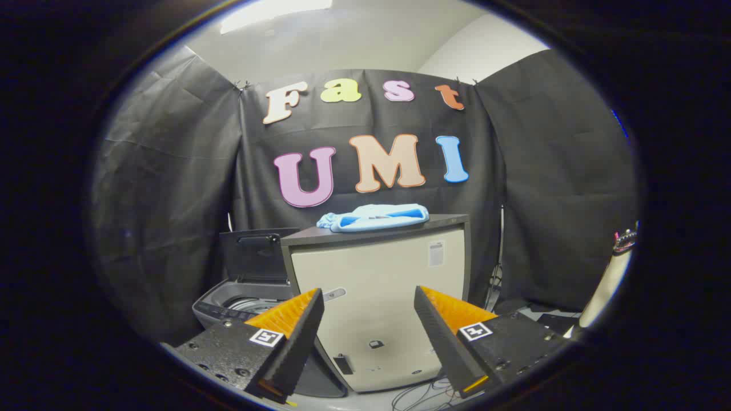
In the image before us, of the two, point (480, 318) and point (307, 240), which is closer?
point (480, 318)

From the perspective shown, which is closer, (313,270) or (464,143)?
(313,270)

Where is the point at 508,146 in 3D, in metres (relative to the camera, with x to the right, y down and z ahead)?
(0.895, -0.496, 0.896)

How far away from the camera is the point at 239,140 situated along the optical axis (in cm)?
78.0

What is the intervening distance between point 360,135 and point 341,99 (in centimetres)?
29.4

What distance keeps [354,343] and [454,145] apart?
3.716 feet

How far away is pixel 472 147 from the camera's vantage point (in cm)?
96.1

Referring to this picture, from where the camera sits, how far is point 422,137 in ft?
2.988

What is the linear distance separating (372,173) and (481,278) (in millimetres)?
1050

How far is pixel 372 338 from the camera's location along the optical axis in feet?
1.140

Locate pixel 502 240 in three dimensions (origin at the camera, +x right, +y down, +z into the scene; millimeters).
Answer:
(908, 218, 1049)

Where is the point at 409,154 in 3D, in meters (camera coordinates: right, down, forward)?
(0.195, -0.337, 0.892)

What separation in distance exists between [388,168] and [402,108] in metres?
0.442

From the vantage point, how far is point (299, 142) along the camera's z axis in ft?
2.663

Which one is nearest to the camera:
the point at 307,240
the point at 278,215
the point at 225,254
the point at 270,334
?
the point at 270,334

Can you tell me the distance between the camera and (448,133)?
3.075 feet

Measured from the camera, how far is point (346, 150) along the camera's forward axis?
83.9cm

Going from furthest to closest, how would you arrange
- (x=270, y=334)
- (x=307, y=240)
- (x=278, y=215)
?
(x=278, y=215)
(x=307, y=240)
(x=270, y=334)

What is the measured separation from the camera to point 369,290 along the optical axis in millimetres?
337

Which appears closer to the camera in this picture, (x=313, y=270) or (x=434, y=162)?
(x=313, y=270)

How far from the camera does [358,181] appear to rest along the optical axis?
856mm

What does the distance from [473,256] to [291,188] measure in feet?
3.633

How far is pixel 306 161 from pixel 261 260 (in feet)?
1.779
